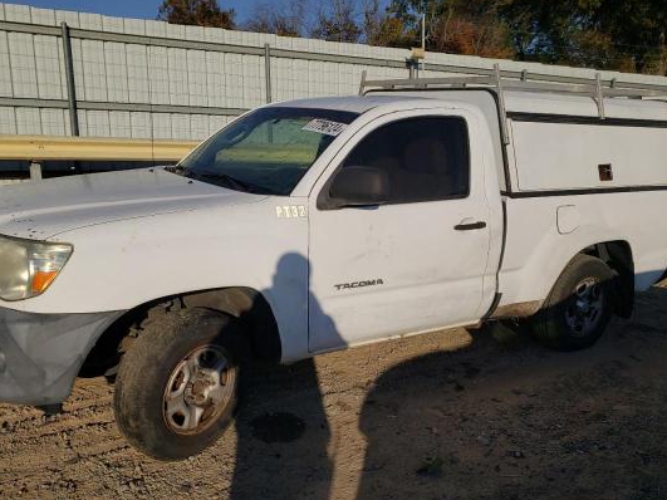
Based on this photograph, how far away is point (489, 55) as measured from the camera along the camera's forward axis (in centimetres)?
2936

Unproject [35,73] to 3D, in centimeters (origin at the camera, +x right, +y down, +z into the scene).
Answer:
(-469, -278, 998)

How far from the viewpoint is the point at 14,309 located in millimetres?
2850

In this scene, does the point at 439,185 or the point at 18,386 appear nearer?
the point at 18,386

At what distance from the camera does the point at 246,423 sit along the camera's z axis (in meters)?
3.81

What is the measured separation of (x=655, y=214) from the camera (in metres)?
5.33

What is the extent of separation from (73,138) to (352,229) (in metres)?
6.85

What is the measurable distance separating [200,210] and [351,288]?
101 cm

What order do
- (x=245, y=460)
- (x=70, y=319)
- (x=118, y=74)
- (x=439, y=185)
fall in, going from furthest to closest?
(x=118, y=74) > (x=439, y=185) > (x=245, y=460) > (x=70, y=319)

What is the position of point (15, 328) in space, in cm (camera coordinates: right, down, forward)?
(-142, 35, 282)

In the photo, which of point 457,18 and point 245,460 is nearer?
point 245,460

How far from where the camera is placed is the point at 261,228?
3.37 meters

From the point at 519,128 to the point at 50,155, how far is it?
684 cm

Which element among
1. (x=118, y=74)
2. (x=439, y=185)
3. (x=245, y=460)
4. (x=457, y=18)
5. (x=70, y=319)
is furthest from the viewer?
(x=457, y=18)

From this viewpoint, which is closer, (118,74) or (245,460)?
(245,460)

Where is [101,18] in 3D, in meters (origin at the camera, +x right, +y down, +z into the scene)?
(-3.80, -3.79, 10.40)

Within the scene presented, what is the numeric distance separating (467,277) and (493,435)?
3.36 feet

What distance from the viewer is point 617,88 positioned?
554cm

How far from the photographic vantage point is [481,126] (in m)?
4.35

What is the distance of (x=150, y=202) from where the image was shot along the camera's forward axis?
131 inches

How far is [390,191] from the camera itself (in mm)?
3850

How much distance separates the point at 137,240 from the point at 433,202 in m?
1.88

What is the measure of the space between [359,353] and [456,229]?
1.44 meters
